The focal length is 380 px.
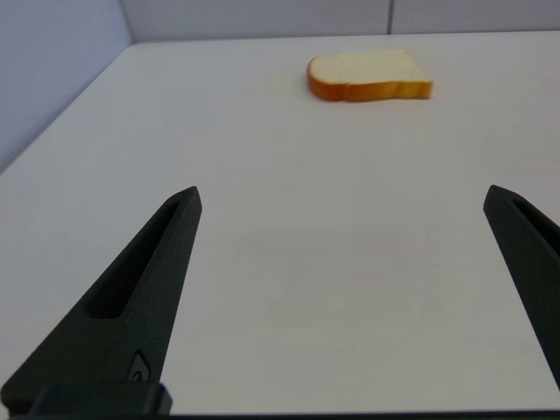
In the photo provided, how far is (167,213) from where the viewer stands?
10.8cm

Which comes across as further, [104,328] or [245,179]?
[245,179]

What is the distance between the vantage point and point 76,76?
49.1 centimetres

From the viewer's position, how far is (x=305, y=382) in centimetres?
19.0

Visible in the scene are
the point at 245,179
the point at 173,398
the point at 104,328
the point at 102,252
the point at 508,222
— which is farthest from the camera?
the point at 245,179

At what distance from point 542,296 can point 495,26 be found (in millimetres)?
628

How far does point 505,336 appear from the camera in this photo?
0.194 metres

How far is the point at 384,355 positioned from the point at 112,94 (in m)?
0.445

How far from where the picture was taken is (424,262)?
9.38 inches

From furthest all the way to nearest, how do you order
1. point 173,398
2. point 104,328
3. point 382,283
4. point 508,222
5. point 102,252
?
point 102,252 > point 382,283 > point 173,398 > point 508,222 > point 104,328

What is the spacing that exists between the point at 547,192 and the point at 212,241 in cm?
26.2

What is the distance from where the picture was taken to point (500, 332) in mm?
196

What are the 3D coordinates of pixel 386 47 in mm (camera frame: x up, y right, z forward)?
(238, 156, 538)

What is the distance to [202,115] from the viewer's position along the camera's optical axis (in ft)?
1.383

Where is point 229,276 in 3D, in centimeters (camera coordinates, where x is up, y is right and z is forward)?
(-4.3, -3.2, 24.9)

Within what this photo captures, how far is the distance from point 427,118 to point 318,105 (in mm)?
119

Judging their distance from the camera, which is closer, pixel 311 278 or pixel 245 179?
pixel 311 278

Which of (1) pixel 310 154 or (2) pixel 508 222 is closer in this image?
(2) pixel 508 222

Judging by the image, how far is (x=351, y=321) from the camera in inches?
8.38

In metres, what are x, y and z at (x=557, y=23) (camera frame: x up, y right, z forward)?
(0.292, 0.433, 0.543)

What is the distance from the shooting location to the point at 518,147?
1.065 feet

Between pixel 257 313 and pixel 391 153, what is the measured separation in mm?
196

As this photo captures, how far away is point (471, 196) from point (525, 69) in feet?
0.955
